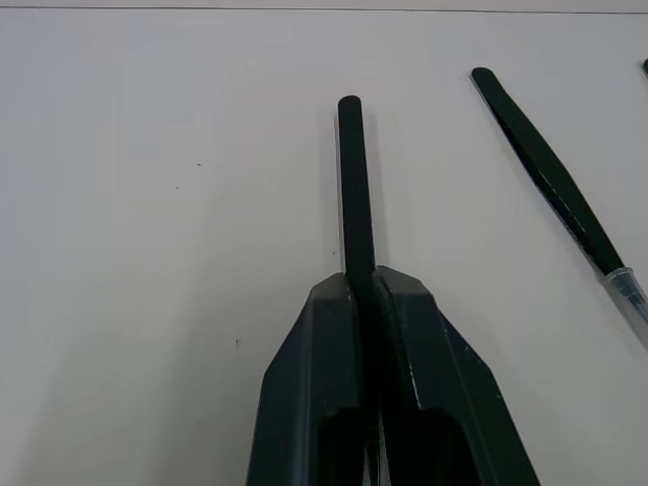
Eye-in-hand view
> Let me know the depth of the spot at (84, 309). Use centimetres.
10.6 centimeters
> Could you figure out which of the spot at (211, 177) and the spot at (575, 318) is farther away?
the spot at (211, 177)
> Tell me the distance from the camera to the spot at (465, 269). Use centimetres.
11.2 centimeters
> which of the spot at (49, 430) and the spot at (375, 140) does the camera see from farther away
the spot at (375, 140)
